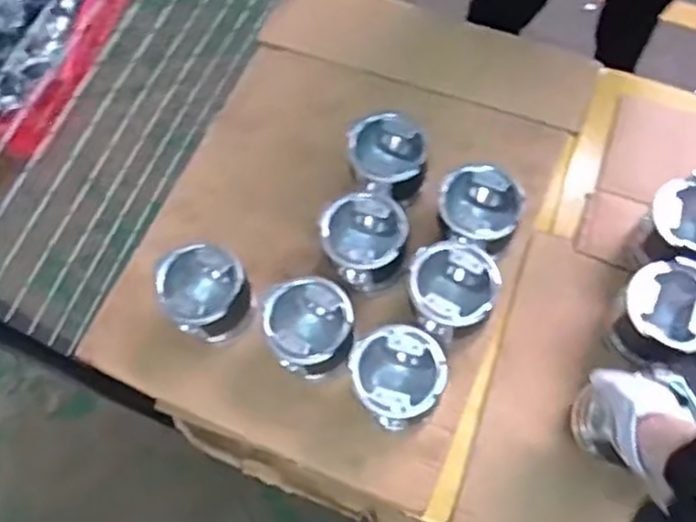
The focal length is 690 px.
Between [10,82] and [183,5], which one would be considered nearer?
[10,82]

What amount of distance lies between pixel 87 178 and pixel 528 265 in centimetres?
53.2

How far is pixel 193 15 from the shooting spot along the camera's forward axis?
34.01 inches

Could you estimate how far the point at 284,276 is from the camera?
0.868 m

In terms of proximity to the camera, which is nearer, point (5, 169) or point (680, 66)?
point (5, 169)

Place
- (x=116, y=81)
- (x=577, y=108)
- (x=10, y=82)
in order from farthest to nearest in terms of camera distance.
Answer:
1. (x=577, y=108)
2. (x=116, y=81)
3. (x=10, y=82)

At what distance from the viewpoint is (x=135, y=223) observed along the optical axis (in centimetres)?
90.3

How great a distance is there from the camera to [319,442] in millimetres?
801

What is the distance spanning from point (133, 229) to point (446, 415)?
1.525 ft

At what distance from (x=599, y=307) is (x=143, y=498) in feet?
2.970

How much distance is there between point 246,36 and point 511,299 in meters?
0.543

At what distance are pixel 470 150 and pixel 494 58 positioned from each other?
151mm

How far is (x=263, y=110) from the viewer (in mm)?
983

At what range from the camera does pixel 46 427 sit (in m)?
1.363

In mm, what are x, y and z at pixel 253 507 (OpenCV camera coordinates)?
(-174, 454, 1266)

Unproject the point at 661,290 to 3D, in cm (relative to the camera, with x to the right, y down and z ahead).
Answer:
(35.2, 3.3, 75.9)

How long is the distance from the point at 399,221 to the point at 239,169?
0.273 metres

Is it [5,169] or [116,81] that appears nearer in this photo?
[5,169]

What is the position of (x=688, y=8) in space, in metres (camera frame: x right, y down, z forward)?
(0.810, -0.600, 1.609)

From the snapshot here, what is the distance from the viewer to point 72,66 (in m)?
0.691

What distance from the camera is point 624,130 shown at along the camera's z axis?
3.026 ft

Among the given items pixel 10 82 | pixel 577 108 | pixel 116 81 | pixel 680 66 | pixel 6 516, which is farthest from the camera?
pixel 680 66

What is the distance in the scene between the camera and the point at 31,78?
2.128ft
